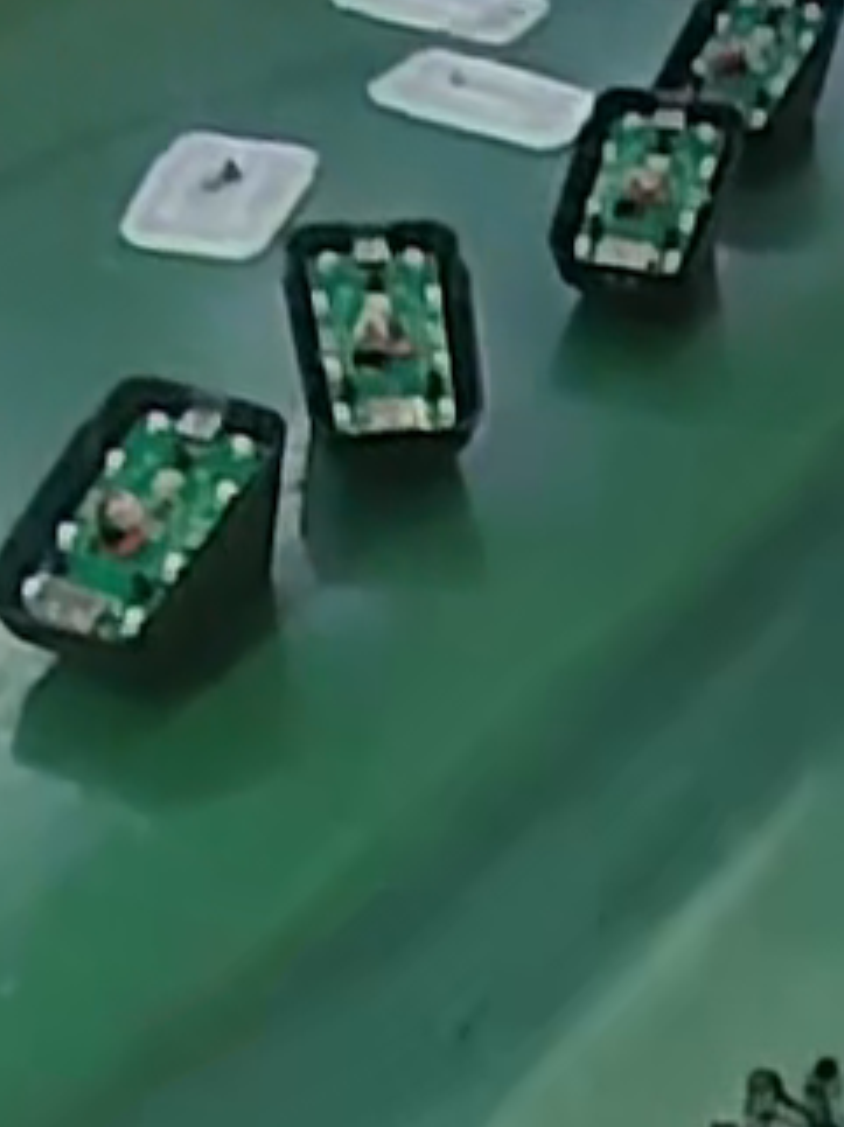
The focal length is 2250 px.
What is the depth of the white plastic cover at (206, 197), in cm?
64.5
